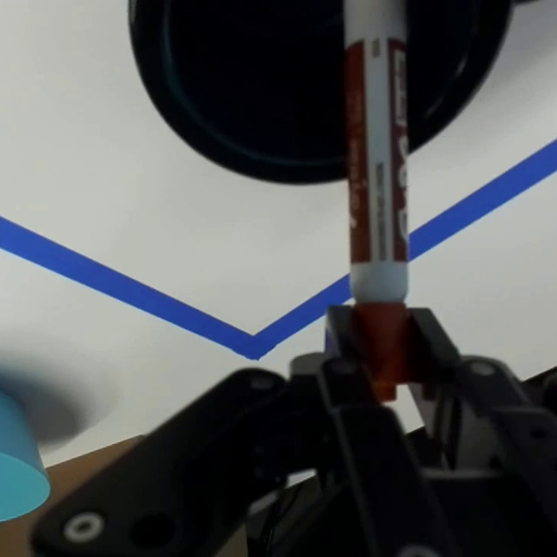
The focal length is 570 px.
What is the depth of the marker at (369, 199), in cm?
15.5
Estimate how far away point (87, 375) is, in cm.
44.8
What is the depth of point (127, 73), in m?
0.254
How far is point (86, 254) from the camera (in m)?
0.341
